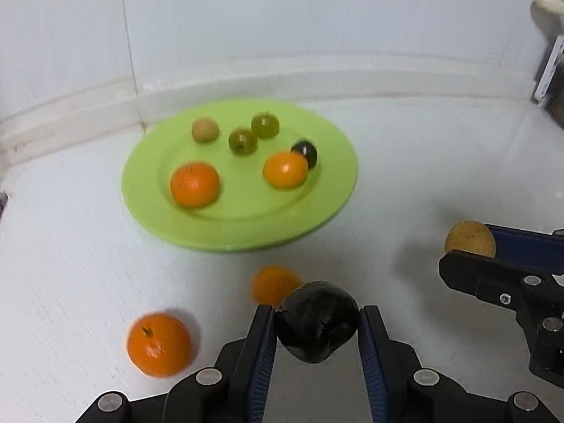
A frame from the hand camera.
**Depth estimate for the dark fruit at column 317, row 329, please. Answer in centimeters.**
approximately 10.7 centimeters

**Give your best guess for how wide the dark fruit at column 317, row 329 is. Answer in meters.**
approximately 0.030 meters

